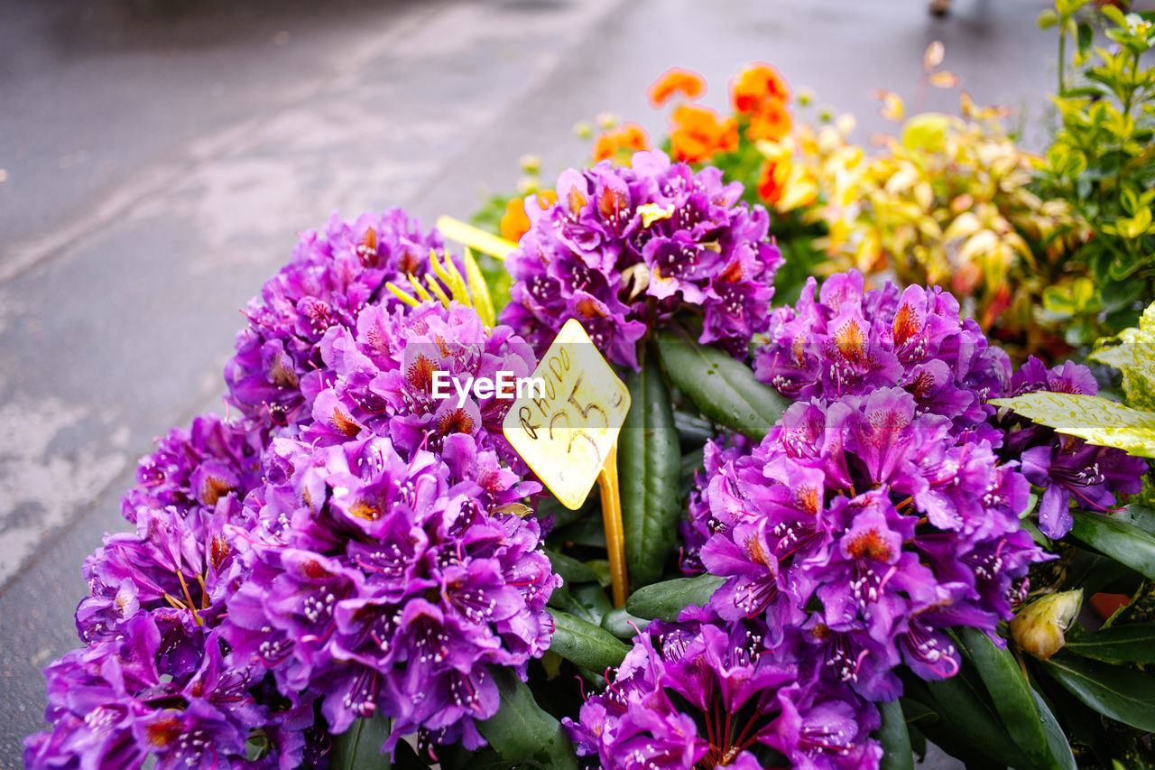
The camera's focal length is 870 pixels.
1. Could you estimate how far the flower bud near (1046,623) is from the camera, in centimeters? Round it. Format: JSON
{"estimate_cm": 33}
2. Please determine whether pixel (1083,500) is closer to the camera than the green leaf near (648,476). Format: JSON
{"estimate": true}
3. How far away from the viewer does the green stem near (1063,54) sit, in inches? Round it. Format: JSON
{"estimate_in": 22}
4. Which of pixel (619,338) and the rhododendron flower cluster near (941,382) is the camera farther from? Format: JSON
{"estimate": "pixel (619,338)"}
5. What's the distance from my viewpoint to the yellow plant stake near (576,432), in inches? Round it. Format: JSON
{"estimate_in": 14}
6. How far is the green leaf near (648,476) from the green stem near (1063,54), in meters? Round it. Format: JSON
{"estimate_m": 0.41}
